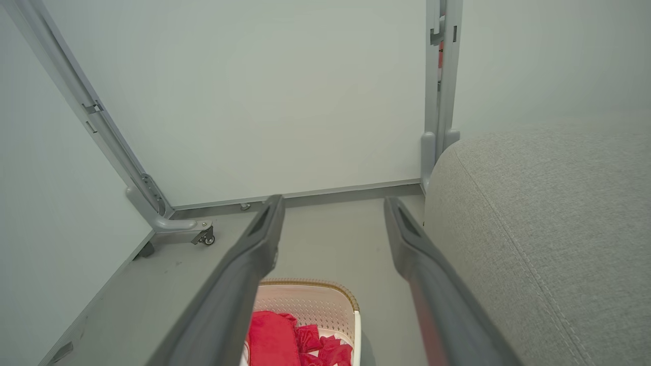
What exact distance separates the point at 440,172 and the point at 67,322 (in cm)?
91.4

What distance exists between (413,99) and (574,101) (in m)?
0.427

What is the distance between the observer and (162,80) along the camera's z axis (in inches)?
27.33

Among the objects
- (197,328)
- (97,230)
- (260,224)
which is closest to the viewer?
(197,328)

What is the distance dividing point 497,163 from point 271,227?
383mm

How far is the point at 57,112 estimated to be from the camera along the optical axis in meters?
0.591

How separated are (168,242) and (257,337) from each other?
63.8 cm

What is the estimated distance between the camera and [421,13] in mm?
568

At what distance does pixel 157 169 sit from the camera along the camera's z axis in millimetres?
870

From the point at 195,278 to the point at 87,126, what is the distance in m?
0.522

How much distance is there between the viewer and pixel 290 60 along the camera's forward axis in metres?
0.646

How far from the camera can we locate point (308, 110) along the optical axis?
2.341ft

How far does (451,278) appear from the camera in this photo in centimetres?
7.0

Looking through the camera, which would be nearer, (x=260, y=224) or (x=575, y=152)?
(x=260, y=224)

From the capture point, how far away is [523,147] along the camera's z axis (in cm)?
36.2

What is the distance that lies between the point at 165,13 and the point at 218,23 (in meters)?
0.137

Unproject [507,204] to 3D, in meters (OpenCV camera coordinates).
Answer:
(0.224, 0.027, 0.300)

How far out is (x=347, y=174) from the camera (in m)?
0.822

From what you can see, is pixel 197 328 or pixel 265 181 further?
pixel 265 181

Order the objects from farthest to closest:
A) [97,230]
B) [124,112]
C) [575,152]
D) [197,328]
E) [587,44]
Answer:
[124,112], [97,230], [587,44], [575,152], [197,328]

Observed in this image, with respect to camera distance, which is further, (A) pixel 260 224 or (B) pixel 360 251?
(B) pixel 360 251

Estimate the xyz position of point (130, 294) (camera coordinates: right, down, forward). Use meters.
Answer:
(-0.592, 0.342, 0.743)

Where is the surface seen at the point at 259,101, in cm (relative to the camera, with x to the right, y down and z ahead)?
(-18.4, -23.3, 71.1)
